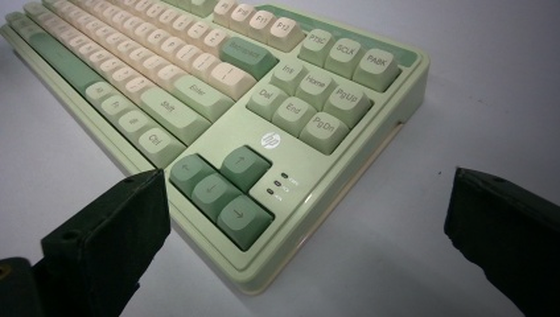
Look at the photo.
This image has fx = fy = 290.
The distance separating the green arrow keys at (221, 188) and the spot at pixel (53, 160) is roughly 6 in.
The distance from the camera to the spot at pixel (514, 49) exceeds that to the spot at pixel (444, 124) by 1 in.
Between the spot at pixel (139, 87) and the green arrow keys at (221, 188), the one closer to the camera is the green arrow keys at (221, 188).
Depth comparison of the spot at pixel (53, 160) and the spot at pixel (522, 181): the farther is the spot at pixel (53, 160).
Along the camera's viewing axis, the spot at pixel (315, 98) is 6 in out.
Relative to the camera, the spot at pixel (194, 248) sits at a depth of 6 in.
